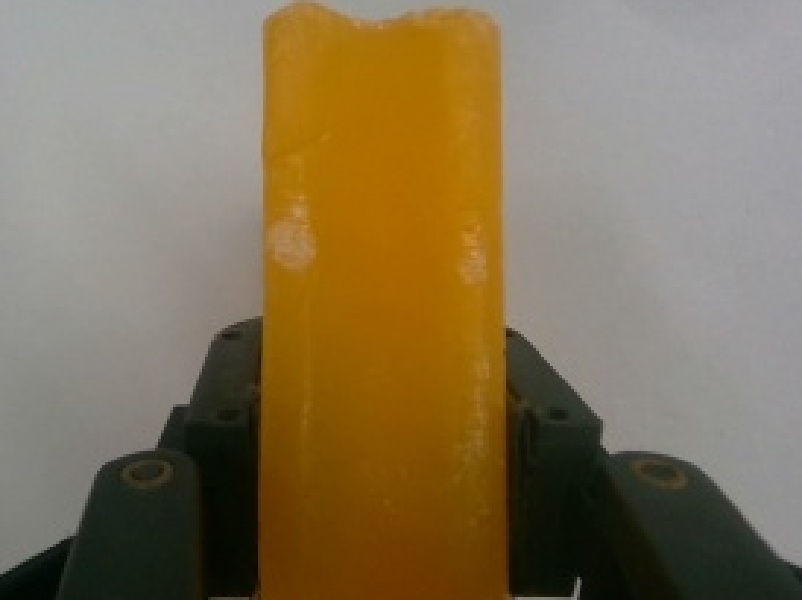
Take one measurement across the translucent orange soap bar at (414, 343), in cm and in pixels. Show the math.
Physical size ≈ 2.9 cm
Endpoints: (264, 343), (501, 343)
Apparent size = 501 − 264 = 237 px
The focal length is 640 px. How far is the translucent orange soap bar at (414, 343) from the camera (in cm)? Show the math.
Depth = focal length × physical size / apparent size = 640 × 2.9 / 237 = 7.8 cm
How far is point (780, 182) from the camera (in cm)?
16.4
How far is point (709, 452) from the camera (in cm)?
15.4
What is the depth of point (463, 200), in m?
0.08
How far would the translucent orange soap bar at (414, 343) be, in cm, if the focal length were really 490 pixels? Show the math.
Depth = focal length × physical size / apparent size = 490 × 2.9 / 237 = 6.0 cm
